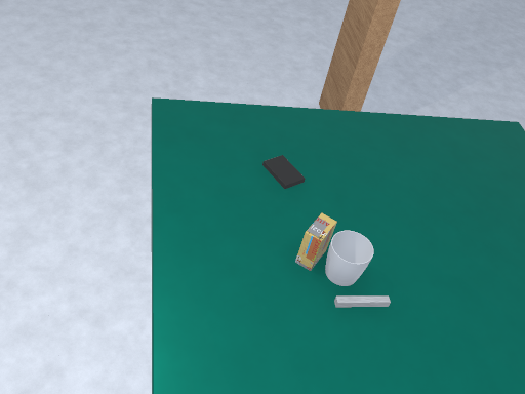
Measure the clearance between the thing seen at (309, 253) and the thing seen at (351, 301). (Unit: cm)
About 7.3 cm
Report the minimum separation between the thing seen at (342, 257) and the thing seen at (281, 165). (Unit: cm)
About 19.7 cm
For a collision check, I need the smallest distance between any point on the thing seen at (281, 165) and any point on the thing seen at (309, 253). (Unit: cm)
About 14.9 cm
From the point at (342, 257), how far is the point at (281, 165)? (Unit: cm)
About 26.3 cm
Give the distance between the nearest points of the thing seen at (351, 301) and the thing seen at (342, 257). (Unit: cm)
About 2.9 cm
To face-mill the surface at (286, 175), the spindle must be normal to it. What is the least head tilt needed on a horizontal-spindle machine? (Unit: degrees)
About 89 deg
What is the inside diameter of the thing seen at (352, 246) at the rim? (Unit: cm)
About 7.5 cm
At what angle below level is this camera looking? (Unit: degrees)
About 43 deg
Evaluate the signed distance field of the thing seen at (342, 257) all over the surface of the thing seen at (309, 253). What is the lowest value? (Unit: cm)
About 0.9 cm
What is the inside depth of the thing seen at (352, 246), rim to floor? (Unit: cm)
About 7.3 cm
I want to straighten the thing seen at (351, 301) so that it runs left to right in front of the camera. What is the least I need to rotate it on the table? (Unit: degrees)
About 7 deg
